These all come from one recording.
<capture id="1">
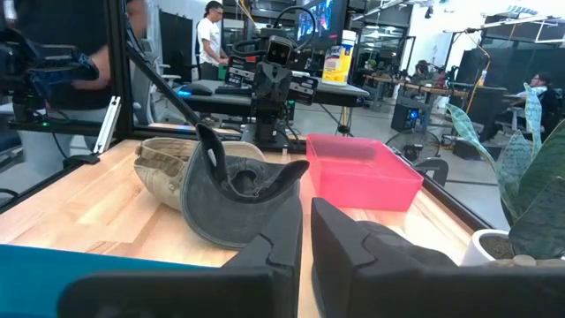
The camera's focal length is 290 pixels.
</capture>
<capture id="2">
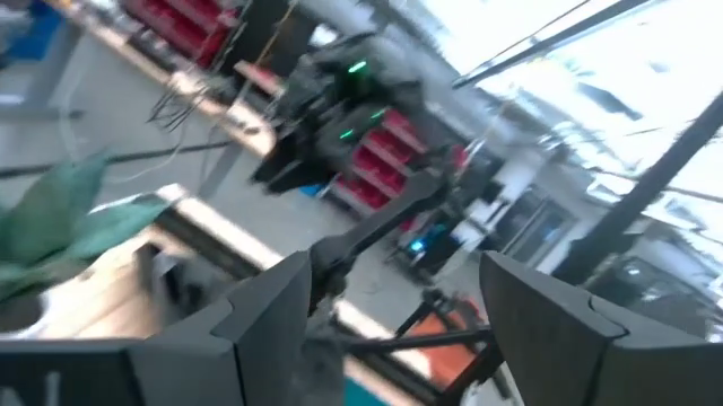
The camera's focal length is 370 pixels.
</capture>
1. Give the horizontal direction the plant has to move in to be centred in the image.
right
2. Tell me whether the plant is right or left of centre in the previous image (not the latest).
right
